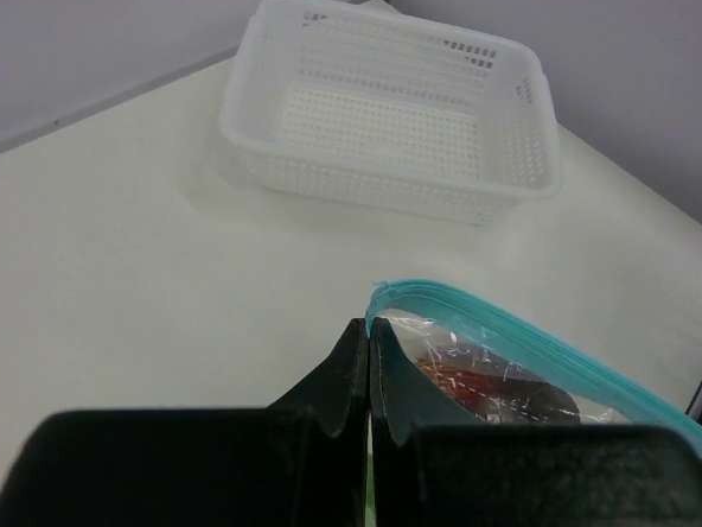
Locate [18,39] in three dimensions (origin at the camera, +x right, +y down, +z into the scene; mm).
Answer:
(-327, -220, 466)

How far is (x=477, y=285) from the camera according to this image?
0.505 metres

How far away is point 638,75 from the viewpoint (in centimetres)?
59.6

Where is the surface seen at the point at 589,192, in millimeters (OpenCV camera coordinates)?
(320, -94, 608)

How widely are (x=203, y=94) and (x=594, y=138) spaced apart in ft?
1.836

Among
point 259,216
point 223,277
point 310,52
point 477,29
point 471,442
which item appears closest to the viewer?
point 471,442

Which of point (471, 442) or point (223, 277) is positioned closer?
point (471, 442)

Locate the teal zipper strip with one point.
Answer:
(538,348)

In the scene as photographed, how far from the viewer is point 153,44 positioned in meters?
0.572

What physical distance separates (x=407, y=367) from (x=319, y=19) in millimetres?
572

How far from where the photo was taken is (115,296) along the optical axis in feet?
1.447

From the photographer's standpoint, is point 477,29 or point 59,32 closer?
point 59,32

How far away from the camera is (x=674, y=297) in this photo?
21.13 inches

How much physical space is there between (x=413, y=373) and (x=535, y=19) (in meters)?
0.713

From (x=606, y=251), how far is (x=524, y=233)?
10.7 centimetres

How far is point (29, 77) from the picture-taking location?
496 millimetres

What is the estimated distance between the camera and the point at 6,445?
364mm

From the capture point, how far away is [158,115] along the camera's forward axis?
0.568 metres
